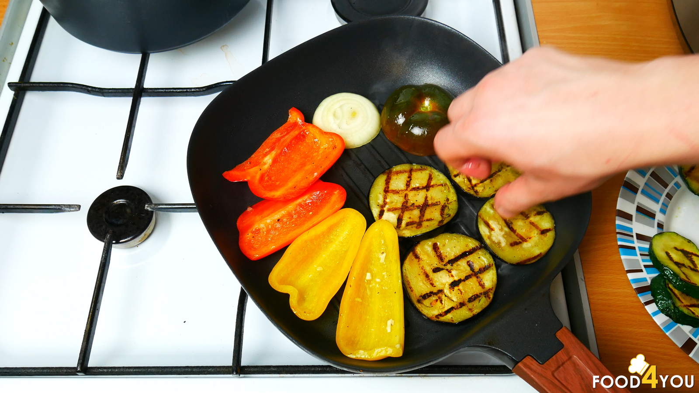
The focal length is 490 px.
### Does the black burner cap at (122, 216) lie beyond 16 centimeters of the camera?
yes

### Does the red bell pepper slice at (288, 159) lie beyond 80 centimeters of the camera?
no

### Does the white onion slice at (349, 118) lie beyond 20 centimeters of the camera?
yes

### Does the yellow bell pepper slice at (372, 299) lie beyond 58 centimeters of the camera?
no

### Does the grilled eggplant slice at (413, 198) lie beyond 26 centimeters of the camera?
yes

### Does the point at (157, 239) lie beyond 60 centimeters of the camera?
no

